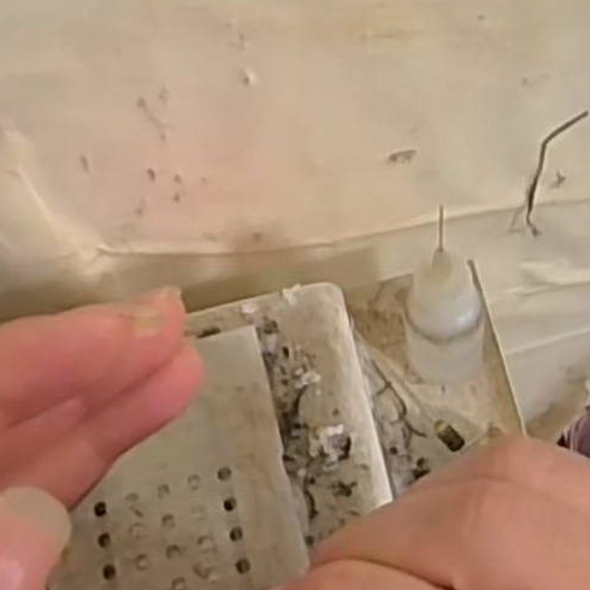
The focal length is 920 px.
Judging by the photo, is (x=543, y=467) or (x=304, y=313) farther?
(x=304, y=313)

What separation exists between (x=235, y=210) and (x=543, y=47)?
17.9cm

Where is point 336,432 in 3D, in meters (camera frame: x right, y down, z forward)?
(0.017, 0.053, 0.357)

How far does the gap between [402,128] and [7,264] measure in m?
0.211

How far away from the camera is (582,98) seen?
454mm

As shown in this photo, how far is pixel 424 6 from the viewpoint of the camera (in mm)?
383

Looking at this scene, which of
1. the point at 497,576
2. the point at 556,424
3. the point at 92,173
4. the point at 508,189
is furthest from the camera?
the point at 556,424

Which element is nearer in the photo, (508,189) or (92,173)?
(92,173)

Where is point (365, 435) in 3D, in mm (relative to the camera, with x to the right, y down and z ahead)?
(28, 55, 358)

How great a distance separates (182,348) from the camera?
0.637ft

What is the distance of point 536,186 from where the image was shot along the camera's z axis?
513 mm

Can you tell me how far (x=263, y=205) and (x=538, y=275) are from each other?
23.7cm

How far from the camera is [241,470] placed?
1.003 ft

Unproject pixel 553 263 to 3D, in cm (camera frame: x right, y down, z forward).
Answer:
(18.1, -2.2, 62.6)

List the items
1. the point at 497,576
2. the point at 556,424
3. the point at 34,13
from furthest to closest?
the point at 556,424 → the point at 34,13 → the point at 497,576

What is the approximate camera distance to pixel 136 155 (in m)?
0.444

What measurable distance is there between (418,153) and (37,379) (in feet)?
1.111

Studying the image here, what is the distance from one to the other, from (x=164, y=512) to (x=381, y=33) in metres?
0.215

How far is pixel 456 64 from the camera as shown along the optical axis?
0.415 meters

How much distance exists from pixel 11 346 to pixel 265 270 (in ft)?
1.298

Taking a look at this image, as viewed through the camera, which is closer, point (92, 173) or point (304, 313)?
point (304, 313)

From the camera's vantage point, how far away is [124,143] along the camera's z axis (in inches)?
17.17

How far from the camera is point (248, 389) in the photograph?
1.035 ft
